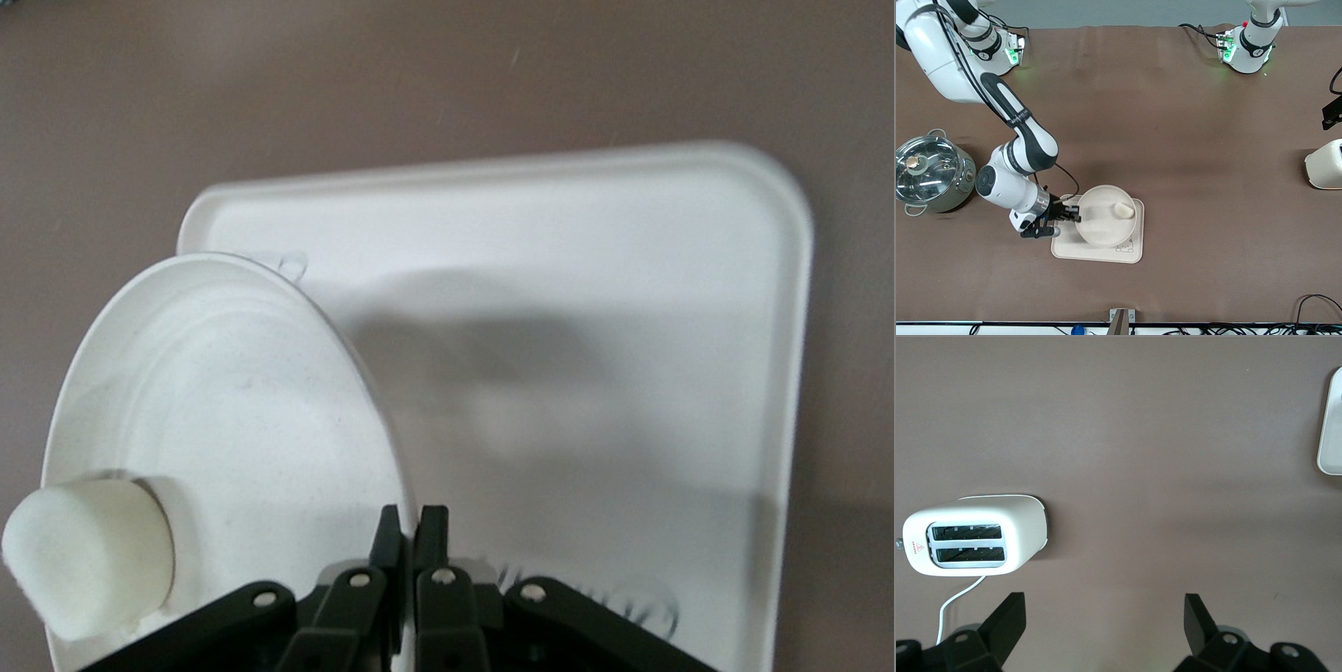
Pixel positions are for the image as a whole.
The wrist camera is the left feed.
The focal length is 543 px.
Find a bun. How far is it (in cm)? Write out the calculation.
Position in the image: (88, 558)
Opposite edges: (70, 483), (109, 633)
Apparent size = √((109 - 70)² + (633 - 483)²) = 155 px
Real size ≈ 5.8 cm
Depth = focal length × real size / apparent size = 543 × 5.8 / 155 = 20.3 cm
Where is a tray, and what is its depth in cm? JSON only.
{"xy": [629, 337], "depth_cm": 19.8}
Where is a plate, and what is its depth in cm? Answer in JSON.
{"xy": [240, 407], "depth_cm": 20.6}
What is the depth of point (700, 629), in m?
0.191
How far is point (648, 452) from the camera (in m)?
0.197
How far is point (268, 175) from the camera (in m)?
0.288
